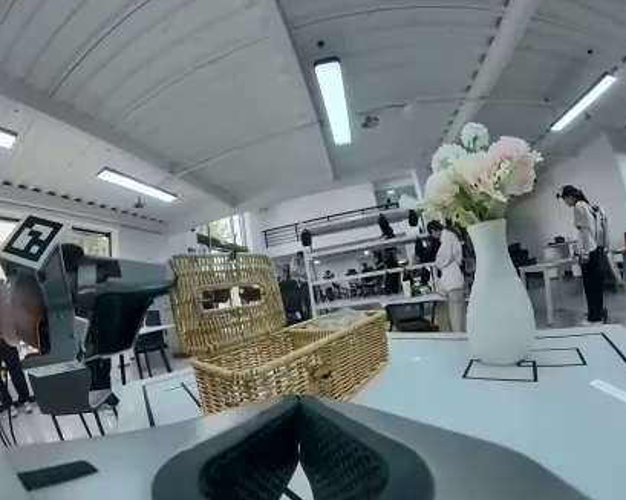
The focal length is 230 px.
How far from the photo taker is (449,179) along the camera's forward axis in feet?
0.908

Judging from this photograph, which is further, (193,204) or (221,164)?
(193,204)

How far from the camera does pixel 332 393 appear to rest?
0.790 ft

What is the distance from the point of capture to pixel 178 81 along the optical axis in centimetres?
172.0

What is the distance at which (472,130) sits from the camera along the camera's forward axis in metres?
0.305

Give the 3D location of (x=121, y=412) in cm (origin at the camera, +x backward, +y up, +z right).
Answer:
(-25.0, -25.9, -31.8)

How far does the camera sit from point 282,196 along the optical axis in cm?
423.3

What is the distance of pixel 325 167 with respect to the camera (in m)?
3.805

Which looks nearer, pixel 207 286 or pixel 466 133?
pixel 207 286

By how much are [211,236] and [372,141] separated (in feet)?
12.896

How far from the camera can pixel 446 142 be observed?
3.328 metres

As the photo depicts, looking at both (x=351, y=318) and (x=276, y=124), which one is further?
(x=276, y=124)

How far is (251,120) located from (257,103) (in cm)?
26.7

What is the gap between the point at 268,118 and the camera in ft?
8.338

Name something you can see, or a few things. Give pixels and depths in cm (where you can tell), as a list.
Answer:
- box (302,357): 21.7 cm
- vase (499,295): 26.7 cm
- raised lid (219,301)

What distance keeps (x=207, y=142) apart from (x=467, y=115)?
3325 mm

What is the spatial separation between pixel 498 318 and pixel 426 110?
11.017ft

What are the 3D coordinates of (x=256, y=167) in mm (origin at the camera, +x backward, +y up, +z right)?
(-3522, 1315, -871)
